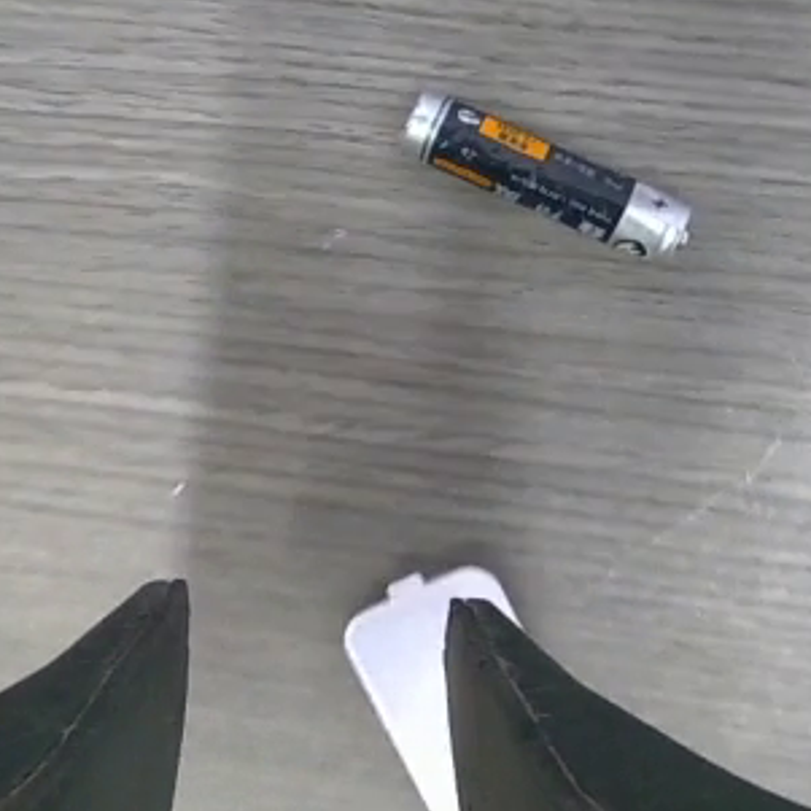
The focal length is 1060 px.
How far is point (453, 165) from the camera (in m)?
0.150
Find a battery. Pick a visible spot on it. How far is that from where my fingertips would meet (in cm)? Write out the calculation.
Where the fingertips would meet: at (313, 614), depth ≈ 14.9 cm
Battery: at (456, 138), depth ≈ 14.8 cm
Forward = object depth - fingertip depth = 14.8 - 14.9 = -0.1 cm
Right of the fingertips ≈ 2.0 cm
Down from the fingertips ≈ -6.7 cm
Total distance = √(forward² + right² + down²) = √((-0.1)² + 2.0² + (-6.7)²) = 7.0 cm
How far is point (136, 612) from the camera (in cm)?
13.0
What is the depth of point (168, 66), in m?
0.160
